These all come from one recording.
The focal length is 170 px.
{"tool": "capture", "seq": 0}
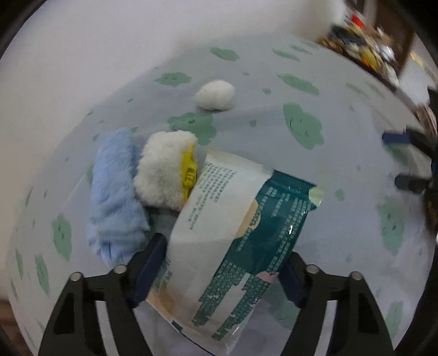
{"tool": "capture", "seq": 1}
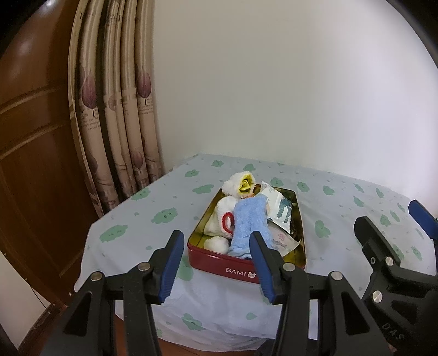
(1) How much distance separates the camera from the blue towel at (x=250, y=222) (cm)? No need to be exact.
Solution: About 25 centimeters.
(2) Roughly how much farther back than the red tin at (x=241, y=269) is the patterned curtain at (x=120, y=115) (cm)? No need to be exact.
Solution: About 39 centimeters.
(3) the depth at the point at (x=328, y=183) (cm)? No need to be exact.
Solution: About 52 centimeters.
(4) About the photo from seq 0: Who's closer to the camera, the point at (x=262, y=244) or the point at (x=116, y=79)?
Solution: The point at (x=262, y=244).
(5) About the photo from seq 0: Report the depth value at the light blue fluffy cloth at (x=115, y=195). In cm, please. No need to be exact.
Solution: About 11 centimeters.
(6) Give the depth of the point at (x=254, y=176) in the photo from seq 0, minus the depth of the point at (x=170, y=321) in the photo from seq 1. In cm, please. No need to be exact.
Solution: -9 centimeters.
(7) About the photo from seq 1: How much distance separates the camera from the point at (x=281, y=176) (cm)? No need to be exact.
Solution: About 57 centimeters.
